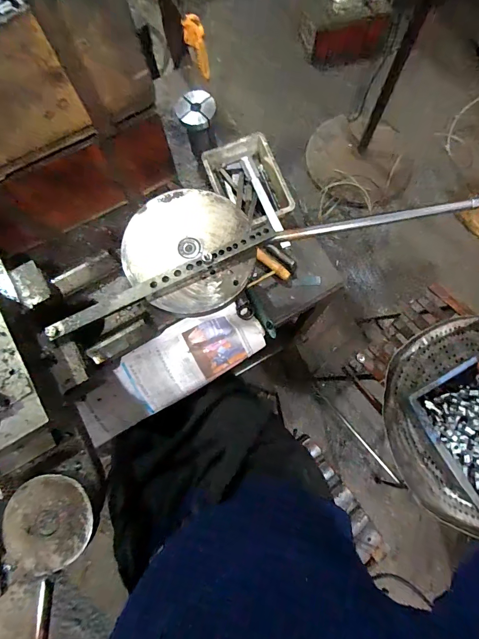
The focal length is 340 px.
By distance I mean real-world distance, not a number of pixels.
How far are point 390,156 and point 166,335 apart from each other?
4.360 ft

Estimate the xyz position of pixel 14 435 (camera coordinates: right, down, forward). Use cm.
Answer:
(-24.9, 12.9, 37.8)

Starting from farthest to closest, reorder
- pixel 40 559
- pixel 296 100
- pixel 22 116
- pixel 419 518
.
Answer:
pixel 296 100 → pixel 419 518 → pixel 22 116 → pixel 40 559

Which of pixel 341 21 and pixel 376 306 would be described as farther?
pixel 341 21

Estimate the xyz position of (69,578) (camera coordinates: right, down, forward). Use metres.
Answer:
(-0.582, 0.888, 1.161)

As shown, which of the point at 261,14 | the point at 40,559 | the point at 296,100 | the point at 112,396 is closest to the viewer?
the point at 40,559

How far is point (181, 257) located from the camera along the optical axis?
0.486 m

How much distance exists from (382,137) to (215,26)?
92.9 cm

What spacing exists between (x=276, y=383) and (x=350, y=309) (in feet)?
1.419

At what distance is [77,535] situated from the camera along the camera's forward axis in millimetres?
374

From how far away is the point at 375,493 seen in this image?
1166mm

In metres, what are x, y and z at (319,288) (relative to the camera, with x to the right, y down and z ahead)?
(0.146, -0.056, 0.615)

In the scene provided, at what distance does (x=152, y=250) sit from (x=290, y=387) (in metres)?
0.916

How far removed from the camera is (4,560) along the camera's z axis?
0.369 metres

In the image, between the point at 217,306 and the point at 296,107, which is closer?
the point at 217,306

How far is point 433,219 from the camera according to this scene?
4.515ft

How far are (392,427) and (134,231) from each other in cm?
54.2

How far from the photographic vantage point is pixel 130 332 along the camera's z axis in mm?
470

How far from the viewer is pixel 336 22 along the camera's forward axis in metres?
1.580

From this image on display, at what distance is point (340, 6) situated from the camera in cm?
155.0

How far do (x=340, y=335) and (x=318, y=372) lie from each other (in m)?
0.196

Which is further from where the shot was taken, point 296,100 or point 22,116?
point 296,100

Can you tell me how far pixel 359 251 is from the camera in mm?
1388
